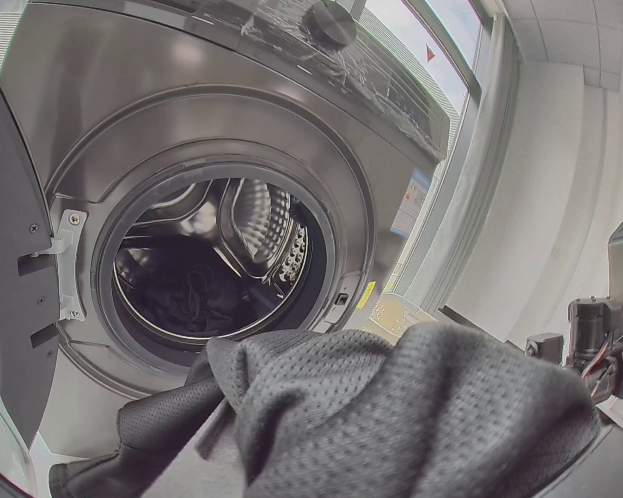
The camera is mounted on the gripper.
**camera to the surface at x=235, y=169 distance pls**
about 23 centimeters

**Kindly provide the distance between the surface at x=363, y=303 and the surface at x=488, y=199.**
about 224 centimeters

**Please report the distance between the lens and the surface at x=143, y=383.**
about 27 centimeters

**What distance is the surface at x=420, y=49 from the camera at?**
about 122 centimeters

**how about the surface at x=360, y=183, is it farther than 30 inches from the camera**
no

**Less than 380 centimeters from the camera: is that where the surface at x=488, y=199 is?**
yes

